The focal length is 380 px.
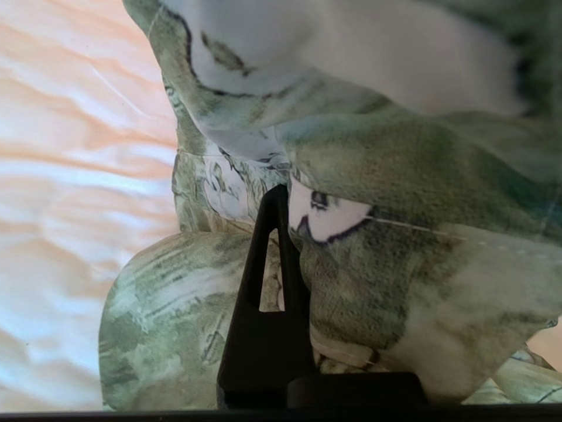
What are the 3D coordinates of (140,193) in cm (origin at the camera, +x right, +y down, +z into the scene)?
(-11.5, -1.5, 30.6)

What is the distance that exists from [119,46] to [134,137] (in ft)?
0.420

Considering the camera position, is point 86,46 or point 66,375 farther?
point 86,46

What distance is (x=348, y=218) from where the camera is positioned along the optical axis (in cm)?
7.5

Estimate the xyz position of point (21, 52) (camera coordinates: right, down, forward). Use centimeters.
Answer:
(-25.0, -15.3, 35.5)

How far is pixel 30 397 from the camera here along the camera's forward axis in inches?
8.55

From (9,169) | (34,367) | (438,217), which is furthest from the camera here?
(9,169)

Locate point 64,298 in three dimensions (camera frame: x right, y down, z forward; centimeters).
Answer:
(-14.7, 5.9, 24.9)

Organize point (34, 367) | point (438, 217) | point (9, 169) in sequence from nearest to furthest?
point (438, 217) < point (34, 367) < point (9, 169)

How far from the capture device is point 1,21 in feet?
1.213

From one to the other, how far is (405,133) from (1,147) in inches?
13.40

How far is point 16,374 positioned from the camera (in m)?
0.220

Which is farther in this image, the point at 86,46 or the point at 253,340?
the point at 86,46

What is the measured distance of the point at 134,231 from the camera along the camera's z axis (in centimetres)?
28.8

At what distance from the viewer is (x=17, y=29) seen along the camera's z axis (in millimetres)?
370

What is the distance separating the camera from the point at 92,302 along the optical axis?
25.3 cm

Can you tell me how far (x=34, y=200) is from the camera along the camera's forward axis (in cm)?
27.9

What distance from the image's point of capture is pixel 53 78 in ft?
1.138

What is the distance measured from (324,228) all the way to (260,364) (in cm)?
3.0

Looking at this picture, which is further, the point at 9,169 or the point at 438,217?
the point at 9,169

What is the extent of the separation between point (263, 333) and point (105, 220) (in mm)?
245

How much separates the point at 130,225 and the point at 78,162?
0.074 m

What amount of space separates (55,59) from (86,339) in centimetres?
27.6
